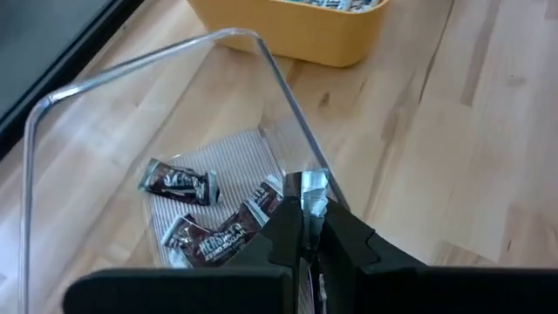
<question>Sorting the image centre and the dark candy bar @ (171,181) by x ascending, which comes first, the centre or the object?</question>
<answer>the object</answer>
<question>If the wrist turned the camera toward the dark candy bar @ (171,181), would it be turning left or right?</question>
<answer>left</answer>
